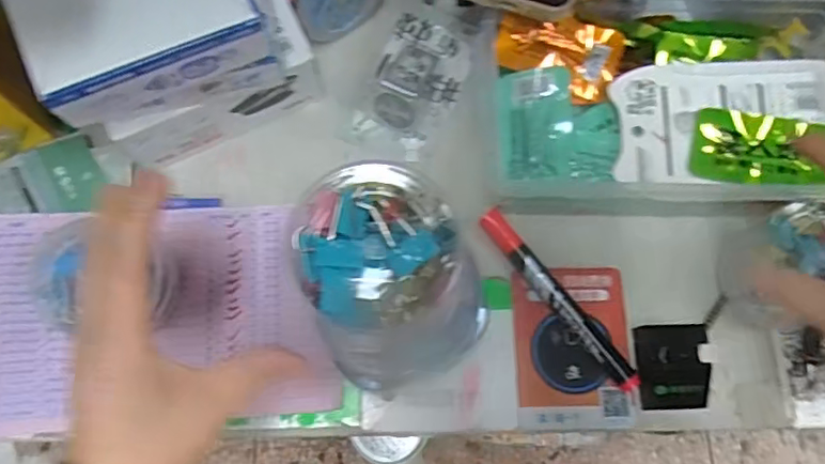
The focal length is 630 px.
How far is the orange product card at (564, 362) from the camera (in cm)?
41.5
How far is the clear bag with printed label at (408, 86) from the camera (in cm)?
45.0
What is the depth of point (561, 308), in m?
0.409
